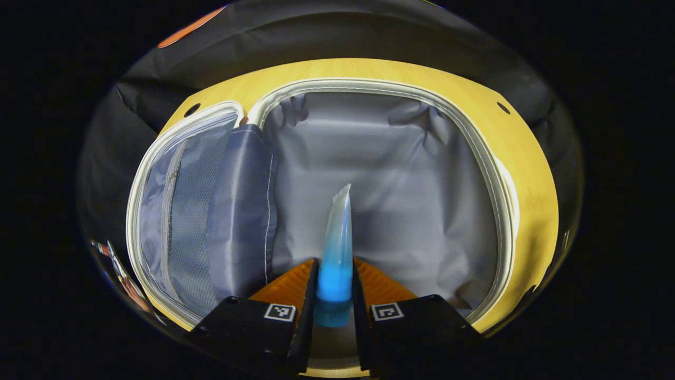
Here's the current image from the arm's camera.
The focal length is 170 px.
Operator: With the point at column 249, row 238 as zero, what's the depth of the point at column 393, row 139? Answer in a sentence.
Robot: The difference in camera distance, the point at column 393, row 139 minus the point at column 249, row 238, is 84 millimetres.
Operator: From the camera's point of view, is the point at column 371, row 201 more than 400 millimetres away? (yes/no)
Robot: no
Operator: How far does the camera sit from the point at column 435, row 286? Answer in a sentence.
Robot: From the viewpoint of this photo, the point at column 435, row 286 is 129 millimetres away.
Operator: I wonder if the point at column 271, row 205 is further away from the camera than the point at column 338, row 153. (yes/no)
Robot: no
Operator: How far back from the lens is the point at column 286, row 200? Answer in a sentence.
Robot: The camera depth at the point at column 286, row 200 is 165 millimetres.
